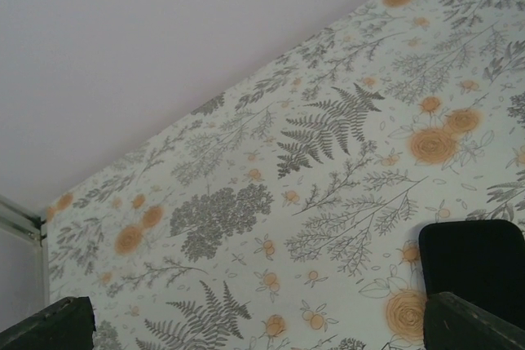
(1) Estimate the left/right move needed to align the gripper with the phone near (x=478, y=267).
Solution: right 176 mm
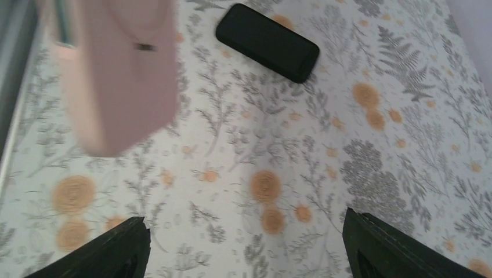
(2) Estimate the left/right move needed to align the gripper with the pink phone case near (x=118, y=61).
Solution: left 53 mm
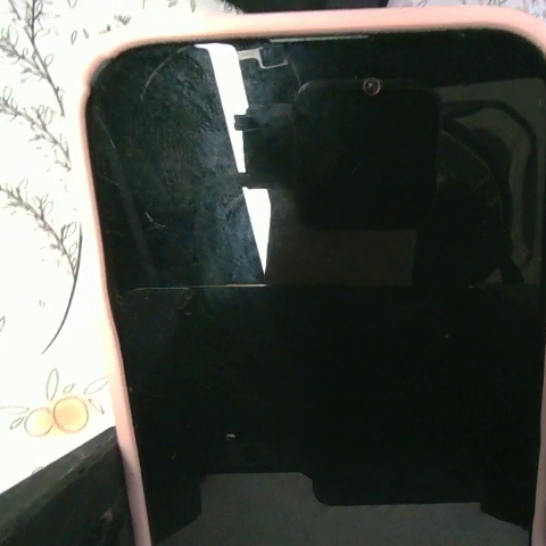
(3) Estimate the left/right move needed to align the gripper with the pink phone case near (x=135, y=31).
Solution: left 30 mm
